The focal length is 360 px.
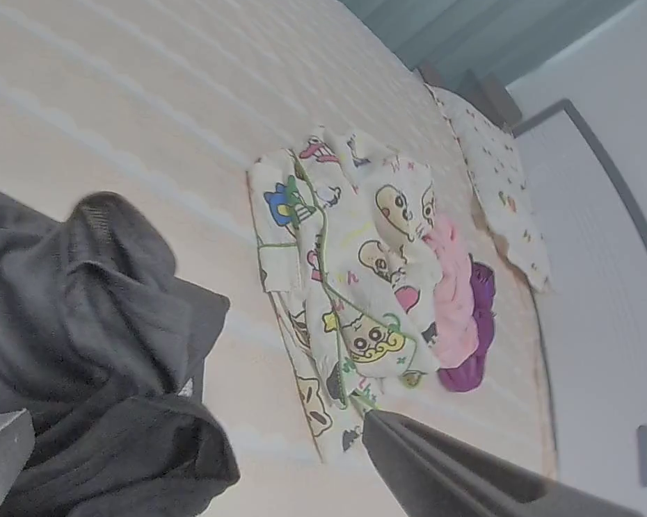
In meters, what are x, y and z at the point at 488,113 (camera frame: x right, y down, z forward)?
(0.741, -0.597, 1.522)

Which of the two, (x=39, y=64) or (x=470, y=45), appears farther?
(x=470, y=45)

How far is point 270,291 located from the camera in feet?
0.905

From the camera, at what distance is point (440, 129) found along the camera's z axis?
1.082 meters

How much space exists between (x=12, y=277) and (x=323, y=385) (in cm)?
22.3

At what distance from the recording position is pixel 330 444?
0.265 m

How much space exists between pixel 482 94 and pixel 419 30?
39.0cm

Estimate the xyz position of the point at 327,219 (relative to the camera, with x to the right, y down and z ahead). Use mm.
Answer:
(4, -31, 298)

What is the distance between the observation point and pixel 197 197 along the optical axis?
257 millimetres

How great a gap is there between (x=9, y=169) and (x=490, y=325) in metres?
0.626

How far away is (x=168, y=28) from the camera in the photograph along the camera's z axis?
1.011 ft

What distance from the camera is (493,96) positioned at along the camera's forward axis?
1.567m

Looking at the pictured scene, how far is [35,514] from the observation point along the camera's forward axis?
0.094 meters

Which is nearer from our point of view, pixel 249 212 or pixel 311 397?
pixel 311 397

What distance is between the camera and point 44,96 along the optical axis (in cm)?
17.7

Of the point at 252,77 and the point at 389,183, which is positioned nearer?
the point at 389,183

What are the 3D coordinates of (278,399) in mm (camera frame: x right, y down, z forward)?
(-28, 102, 252)

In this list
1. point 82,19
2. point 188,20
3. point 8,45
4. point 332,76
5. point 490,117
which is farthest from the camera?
point 490,117

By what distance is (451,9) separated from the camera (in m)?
1.371

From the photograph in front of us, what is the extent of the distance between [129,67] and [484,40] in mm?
1746

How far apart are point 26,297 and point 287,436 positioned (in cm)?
19.8

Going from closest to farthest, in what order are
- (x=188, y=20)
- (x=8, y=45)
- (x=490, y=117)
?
(x=8, y=45), (x=188, y=20), (x=490, y=117)

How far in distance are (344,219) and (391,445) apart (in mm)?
230
